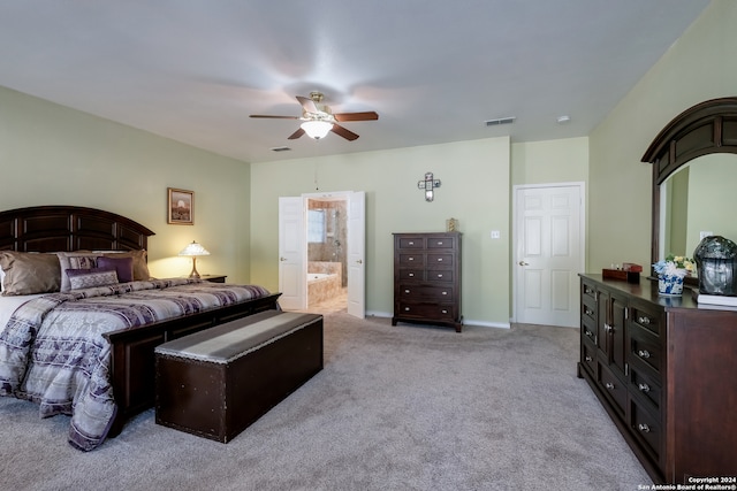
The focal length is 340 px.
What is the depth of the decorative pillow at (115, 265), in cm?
351.4
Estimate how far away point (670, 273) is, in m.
1.92
